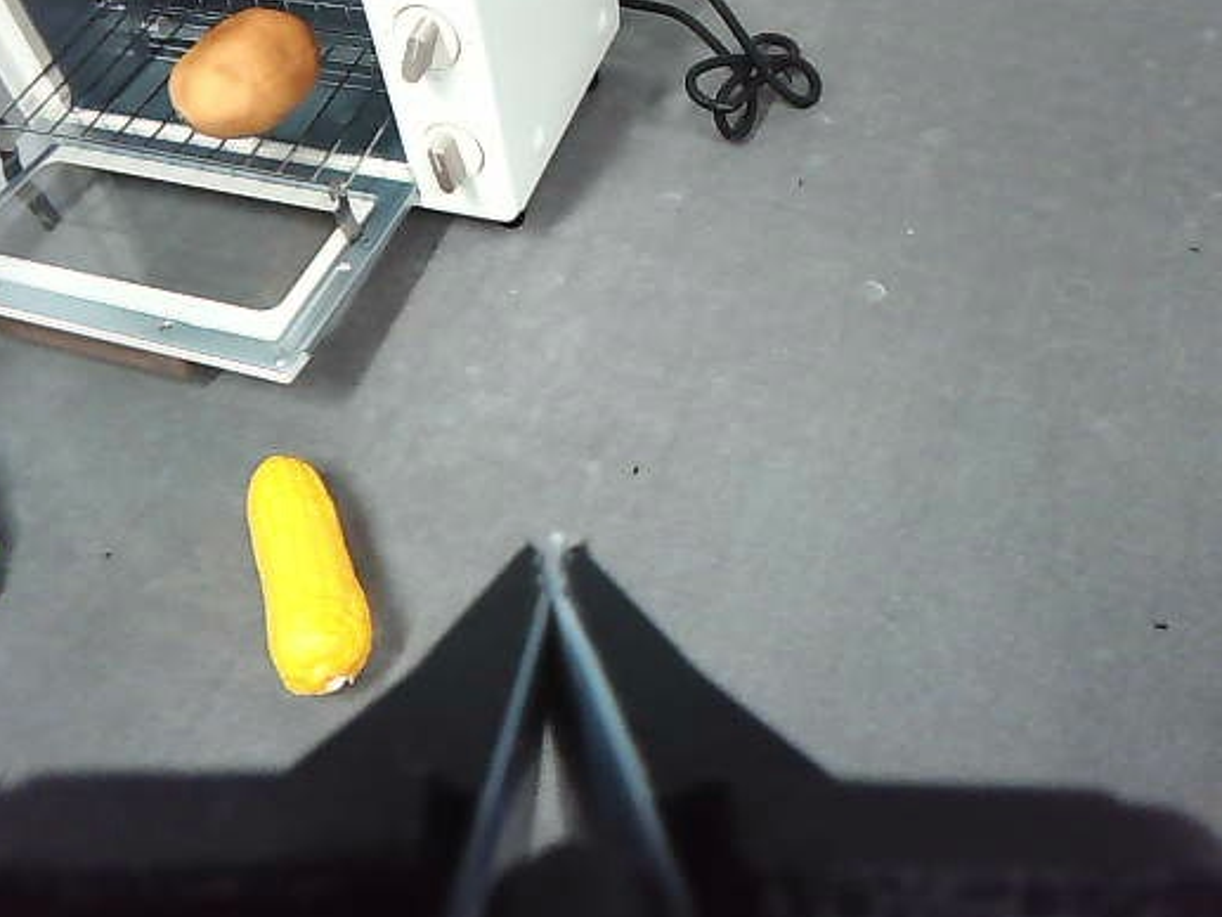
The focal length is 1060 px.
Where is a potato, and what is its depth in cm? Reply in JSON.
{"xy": [249, 69], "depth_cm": 58.6}
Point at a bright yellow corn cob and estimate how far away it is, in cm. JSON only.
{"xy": [317, 615], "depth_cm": 48.4}
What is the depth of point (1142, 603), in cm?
49.0
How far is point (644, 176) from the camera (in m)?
0.707
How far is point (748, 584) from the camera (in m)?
0.515
